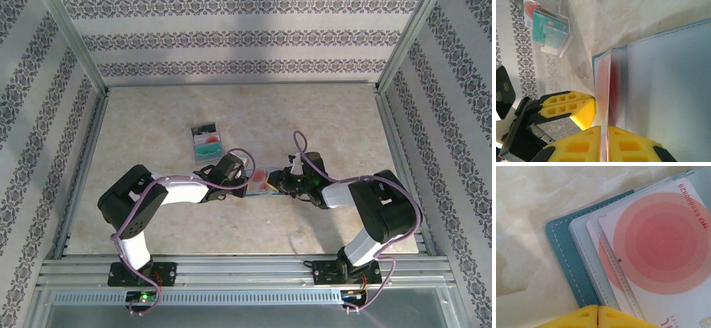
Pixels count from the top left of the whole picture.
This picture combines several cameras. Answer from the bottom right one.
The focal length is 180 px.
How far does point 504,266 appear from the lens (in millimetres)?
88

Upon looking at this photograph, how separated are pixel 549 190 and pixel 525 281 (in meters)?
0.052

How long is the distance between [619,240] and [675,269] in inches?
1.28

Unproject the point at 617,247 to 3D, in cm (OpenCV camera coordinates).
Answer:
(0.7, 0.0, 9.5)

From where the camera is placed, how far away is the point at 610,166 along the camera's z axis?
11.7 cm

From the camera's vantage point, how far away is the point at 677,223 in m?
0.097

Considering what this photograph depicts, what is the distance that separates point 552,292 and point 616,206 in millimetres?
58

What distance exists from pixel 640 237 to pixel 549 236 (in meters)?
0.049

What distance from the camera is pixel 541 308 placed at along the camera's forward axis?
0.091 meters

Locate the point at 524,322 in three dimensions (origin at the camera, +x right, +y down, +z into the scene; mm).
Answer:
(-40, 38, 87)

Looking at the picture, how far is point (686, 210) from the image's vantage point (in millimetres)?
97

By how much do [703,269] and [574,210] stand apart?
0.078 m

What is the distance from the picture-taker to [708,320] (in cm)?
9.1

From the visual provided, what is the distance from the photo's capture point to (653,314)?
0.092 m

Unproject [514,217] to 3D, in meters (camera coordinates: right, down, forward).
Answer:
(-0.047, -0.016, 0.094)

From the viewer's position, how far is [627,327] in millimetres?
71

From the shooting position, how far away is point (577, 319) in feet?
0.241

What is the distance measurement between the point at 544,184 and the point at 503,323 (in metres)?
0.077
